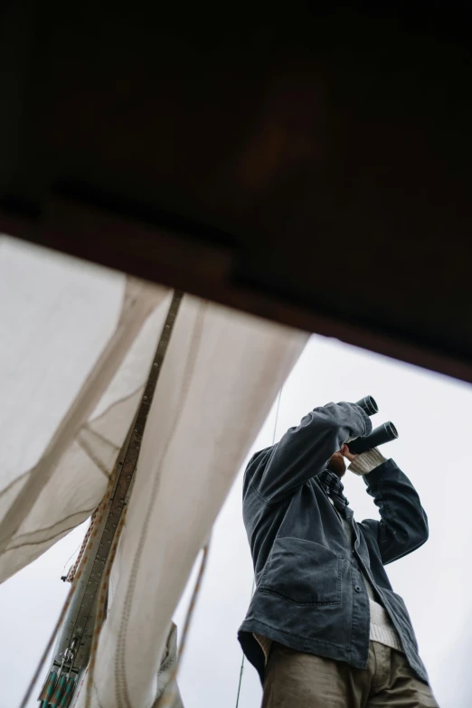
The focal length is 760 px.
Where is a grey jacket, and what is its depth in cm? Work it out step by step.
Location: (320, 544)
Edge pixels: (317, 409), (334, 658)
Size in the image = √((334 − 317)² + (658 − 409)²) = 250 px
Real size ≈ 63.9 cm
Distance = focal length × real size ÷ size in the image = 760 × 63.9 ÷ 250 = 194.3 cm
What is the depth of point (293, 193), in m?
1.045
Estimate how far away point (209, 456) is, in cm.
130.5
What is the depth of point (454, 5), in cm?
95.6
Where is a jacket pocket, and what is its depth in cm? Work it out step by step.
Location: (302, 572)
Edge pixels: (267, 561), (340, 586)
Size in the image = √((340 − 267)² + (586 − 561)²) = 77 px
Real size ≈ 18.7 cm
Distance = focal length × real size ÷ size in the image = 760 × 18.7 ÷ 77 = 184.6 cm
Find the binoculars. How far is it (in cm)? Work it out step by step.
Location: (376, 433)
Edge pixels: (369, 449), (374, 400)
Size in the image = √((374 − 369)² + (449 − 400)²) = 49 px
Real size ≈ 15.3 cm
Distance = focal length × real size ÷ size in the image = 760 × 15.3 ÷ 49 = 237.3 cm
